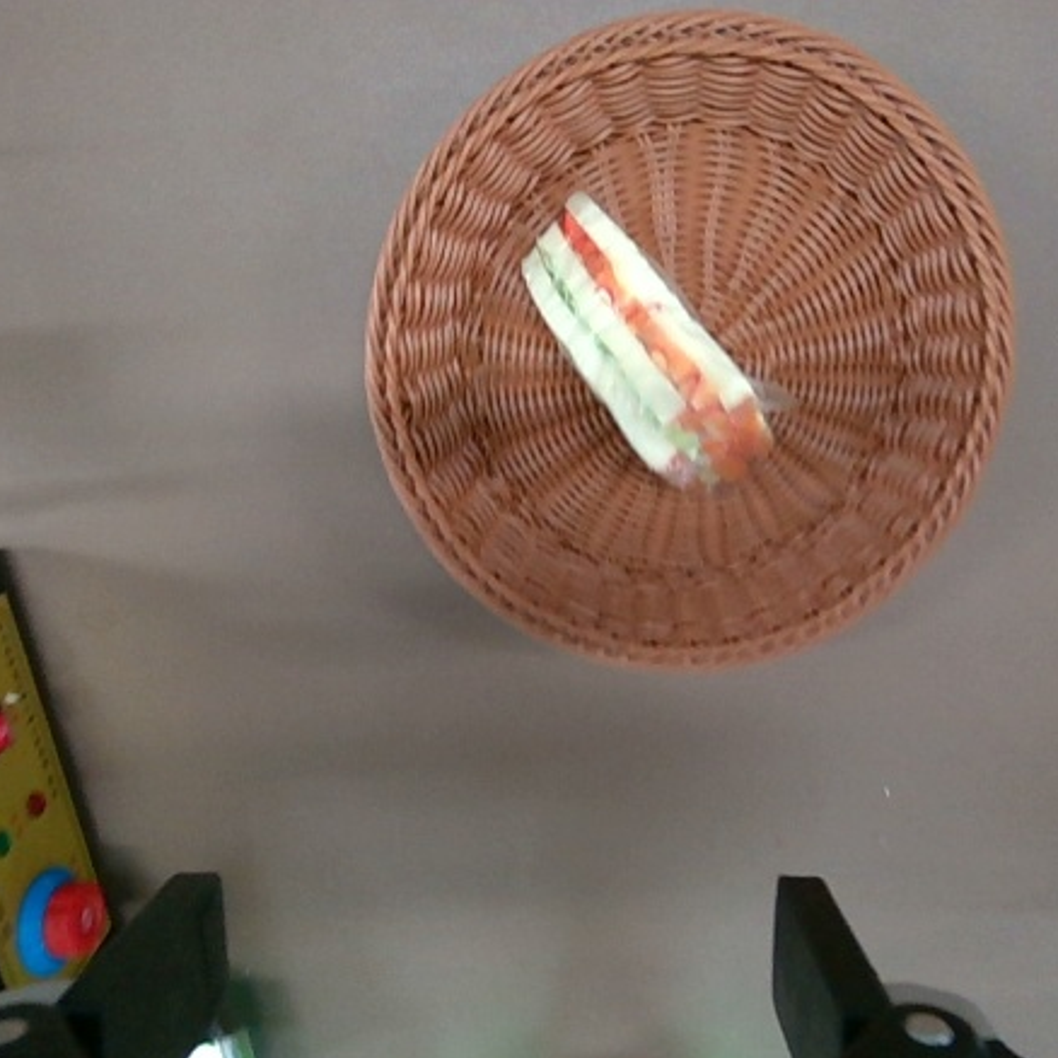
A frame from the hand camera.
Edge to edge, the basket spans 28.7 centimeters.
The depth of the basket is 47.0 centimeters.
